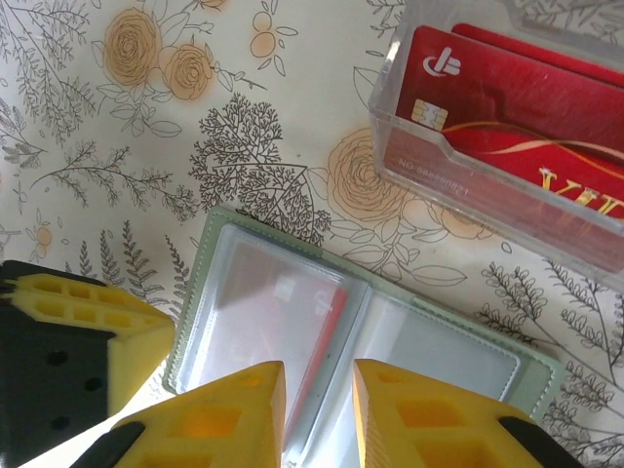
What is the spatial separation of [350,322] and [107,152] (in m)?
0.164

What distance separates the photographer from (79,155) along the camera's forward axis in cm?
22.1

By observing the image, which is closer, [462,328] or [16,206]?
[462,328]

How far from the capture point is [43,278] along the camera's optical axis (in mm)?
153

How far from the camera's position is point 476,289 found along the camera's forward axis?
0.483 feet

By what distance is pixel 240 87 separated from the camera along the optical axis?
17.8 centimetres

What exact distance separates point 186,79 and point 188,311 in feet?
0.382

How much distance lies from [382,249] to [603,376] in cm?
9.0

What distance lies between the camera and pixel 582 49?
0.420ft

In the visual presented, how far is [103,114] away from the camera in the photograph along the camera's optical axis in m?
0.211

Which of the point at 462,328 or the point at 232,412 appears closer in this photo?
the point at 232,412

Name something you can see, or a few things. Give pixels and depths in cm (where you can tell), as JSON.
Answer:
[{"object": "red card", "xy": [326, 312], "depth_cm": 15.8}, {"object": "clear box", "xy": [468, 200]}, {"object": "open card holder", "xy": [439, 351], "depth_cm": 14.7}]

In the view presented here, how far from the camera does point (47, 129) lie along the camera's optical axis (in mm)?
229

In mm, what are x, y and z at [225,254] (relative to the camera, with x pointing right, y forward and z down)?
(-41, 174, 10)

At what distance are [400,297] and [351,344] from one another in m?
0.028

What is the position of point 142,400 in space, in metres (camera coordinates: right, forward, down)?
(-0.099, 0.218, 0.096)

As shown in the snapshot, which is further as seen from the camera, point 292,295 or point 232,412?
point 292,295

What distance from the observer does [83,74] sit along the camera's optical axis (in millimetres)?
214
